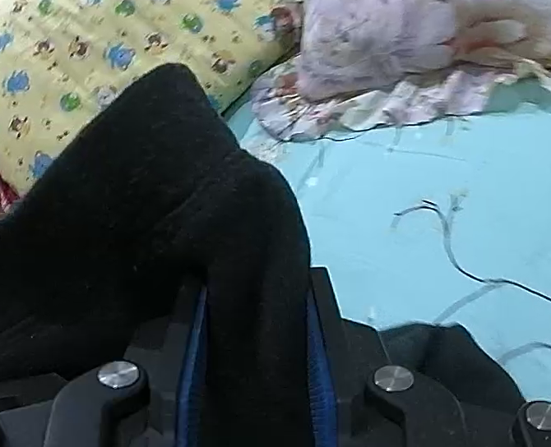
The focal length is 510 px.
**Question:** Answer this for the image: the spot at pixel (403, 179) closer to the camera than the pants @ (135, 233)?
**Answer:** no

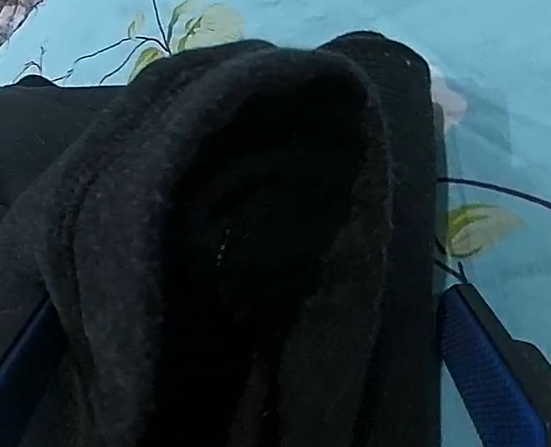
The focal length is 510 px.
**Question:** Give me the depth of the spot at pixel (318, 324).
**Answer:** about 10.2 centimeters

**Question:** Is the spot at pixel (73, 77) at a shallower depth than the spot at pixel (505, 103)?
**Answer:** no

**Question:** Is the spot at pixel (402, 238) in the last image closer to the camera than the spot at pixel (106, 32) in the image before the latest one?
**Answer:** yes

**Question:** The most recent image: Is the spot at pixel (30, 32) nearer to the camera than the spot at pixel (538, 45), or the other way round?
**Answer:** the spot at pixel (538, 45)

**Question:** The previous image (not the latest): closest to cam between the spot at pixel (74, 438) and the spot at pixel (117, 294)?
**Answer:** the spot at pixel (74, 438)

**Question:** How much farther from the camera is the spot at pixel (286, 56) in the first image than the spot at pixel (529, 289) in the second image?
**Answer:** 50.5 centimeters

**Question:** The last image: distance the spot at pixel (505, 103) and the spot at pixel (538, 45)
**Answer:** about 2.0 centimeters

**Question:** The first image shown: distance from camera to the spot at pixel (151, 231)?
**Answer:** about 12.2 centimeters

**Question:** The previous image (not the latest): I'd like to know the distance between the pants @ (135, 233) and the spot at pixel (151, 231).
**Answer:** about 0.4 centimeters

